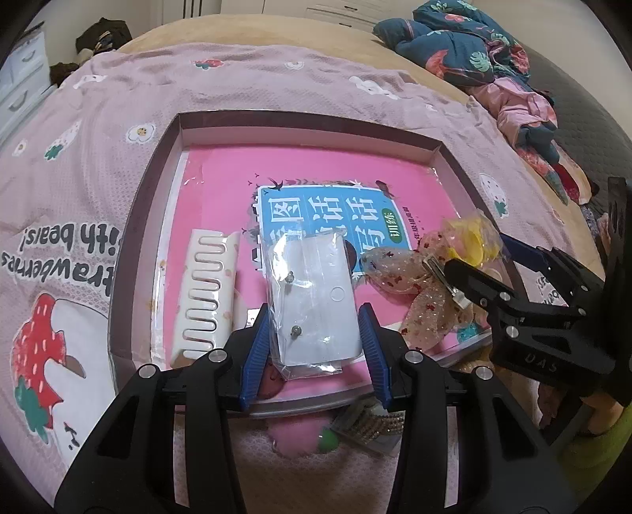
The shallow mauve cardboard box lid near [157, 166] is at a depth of 14.7 centimetres.
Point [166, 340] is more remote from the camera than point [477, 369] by 5.6 centimetres.
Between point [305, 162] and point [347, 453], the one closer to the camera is point [347, 453].
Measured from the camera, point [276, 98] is 25.4 centimetres away.
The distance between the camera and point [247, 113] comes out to 19.3 centimetres.
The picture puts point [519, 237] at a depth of 24.9 centimetres.
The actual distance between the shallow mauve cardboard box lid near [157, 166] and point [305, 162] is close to 13.4 centimetres.
